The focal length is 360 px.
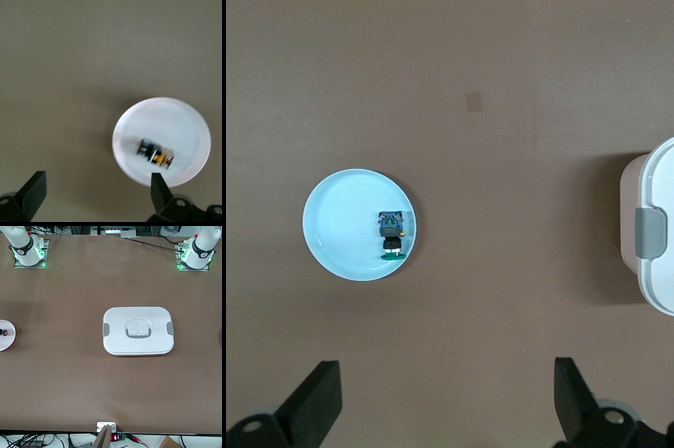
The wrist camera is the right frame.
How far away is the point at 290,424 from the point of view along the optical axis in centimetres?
11.5

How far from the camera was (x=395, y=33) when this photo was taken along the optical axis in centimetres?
56.4

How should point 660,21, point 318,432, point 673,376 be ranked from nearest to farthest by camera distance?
1. point 318,432
2. point 660,21
3. point 673,376

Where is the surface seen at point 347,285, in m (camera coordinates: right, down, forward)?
(-0.175, 0.106, 0.633)

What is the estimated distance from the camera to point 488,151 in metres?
0.583

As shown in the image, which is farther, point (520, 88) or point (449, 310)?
point (449, 310)

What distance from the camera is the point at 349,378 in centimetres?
66.1

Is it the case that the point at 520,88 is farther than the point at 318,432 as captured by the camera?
Yes

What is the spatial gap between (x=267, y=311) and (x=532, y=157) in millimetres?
528

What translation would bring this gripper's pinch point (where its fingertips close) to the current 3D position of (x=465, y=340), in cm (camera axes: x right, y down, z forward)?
(2.8, 14.1, 47.2)

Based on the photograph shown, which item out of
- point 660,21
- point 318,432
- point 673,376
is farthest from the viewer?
point 673,376

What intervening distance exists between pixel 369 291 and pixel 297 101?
1.090ft

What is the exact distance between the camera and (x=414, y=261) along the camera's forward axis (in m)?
0.620

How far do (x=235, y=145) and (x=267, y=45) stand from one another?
16.7cm

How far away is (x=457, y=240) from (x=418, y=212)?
0.259 feet

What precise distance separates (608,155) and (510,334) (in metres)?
0.346

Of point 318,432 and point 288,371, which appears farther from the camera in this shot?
point 288,371

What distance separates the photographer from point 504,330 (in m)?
0.628

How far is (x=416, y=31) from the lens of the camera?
561 mm

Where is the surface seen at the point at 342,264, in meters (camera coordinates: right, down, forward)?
(-0.181, 0.069, 0.622)

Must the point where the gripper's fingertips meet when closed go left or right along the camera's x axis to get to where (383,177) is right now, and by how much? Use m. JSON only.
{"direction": "left", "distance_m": 0.105}

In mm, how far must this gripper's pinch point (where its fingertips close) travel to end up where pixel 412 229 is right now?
439

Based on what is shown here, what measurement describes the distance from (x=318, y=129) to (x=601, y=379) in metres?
0.652

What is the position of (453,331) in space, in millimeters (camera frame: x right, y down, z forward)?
(6, 190, 634)

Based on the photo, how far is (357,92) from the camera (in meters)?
0.581

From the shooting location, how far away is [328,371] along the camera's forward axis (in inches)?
5.56

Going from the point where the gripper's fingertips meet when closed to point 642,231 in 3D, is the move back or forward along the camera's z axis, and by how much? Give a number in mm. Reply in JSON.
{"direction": "forward", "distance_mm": 273}
